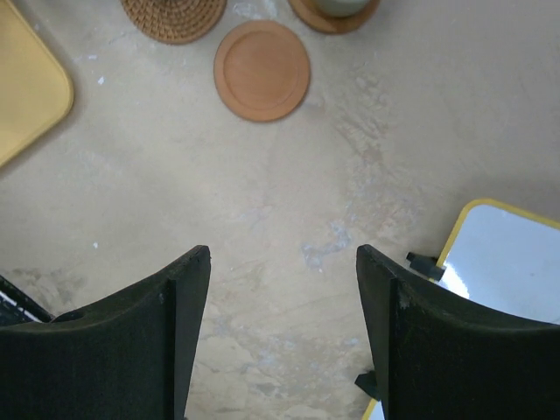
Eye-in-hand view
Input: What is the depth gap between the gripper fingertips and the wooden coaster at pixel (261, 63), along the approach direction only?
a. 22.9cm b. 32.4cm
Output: a.
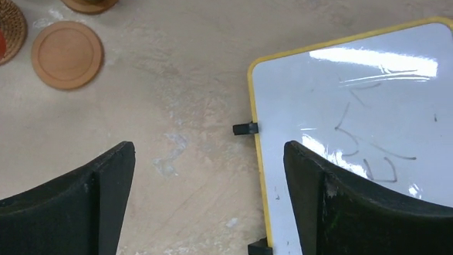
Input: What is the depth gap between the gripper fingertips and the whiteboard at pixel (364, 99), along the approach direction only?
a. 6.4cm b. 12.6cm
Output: b.
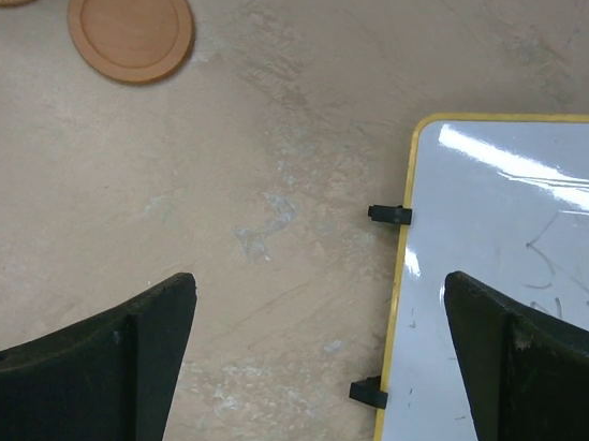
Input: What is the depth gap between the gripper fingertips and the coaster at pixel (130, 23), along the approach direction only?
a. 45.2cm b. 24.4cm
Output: b.
